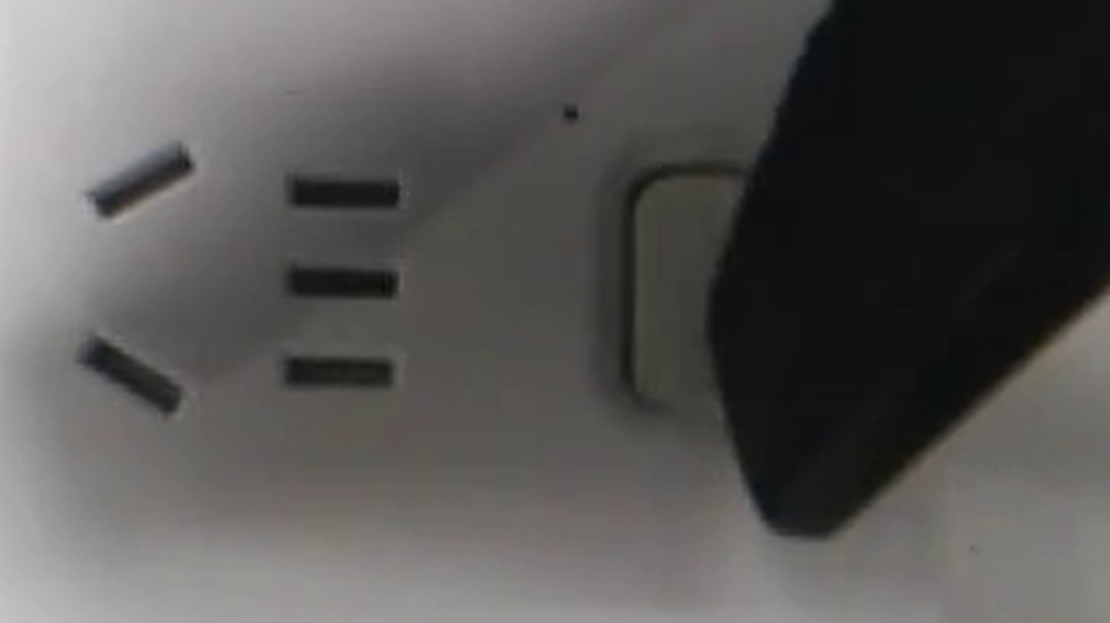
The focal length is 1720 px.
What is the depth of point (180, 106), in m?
0.118
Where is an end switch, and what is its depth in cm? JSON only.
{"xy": [660, 288], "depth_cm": 11.4}
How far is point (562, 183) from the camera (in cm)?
11.6
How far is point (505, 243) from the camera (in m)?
0.115
